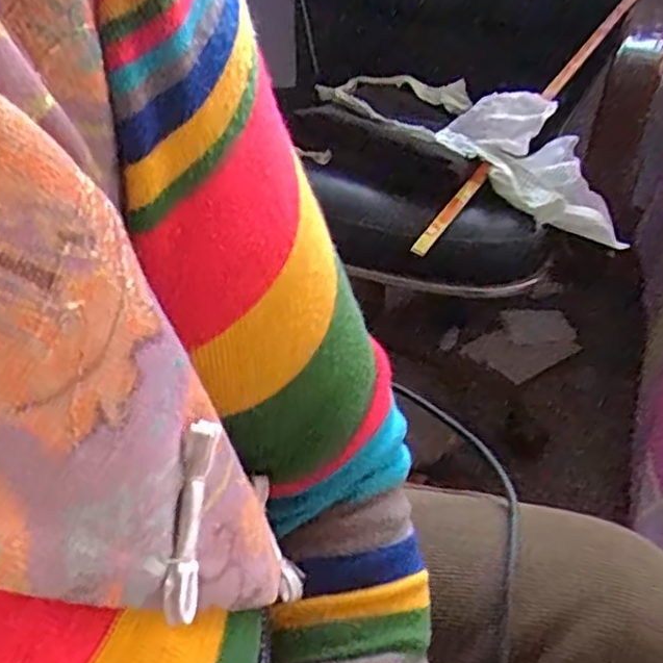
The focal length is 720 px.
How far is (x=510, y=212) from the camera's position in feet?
2.212

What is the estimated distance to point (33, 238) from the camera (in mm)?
120

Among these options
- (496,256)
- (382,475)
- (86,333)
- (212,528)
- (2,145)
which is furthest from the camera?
(496,256)

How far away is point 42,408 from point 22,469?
0.012m

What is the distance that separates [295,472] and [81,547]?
11.1cm

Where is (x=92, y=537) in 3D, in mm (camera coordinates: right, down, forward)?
(-48, 41, 143)

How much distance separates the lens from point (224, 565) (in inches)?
7.13

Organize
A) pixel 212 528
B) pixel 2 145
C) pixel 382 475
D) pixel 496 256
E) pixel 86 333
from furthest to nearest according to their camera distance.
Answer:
pixel 496 256
pixel 382 475
pixel 212 528
pixel 86 333
pixel 2 145

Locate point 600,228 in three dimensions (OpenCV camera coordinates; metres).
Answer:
(0.250, -0.096, 0.669)

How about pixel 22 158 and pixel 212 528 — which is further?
pixel 212 528

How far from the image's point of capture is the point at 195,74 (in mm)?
161

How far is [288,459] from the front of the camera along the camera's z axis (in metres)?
0.244

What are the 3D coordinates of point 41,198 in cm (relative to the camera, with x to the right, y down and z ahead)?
(-4.8, -2.2, 12.0)

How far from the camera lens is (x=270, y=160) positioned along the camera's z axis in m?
0.205

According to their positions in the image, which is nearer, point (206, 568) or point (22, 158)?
point (22, 158)

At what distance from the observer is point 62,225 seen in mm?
124

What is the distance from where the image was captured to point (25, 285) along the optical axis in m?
0.122

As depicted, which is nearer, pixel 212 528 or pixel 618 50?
pixel 212 528

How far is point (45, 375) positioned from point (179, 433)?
0.039 metres

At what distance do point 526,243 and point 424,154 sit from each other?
0.434ft

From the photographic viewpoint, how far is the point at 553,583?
348 millimetres

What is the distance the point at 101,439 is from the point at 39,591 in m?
0.032
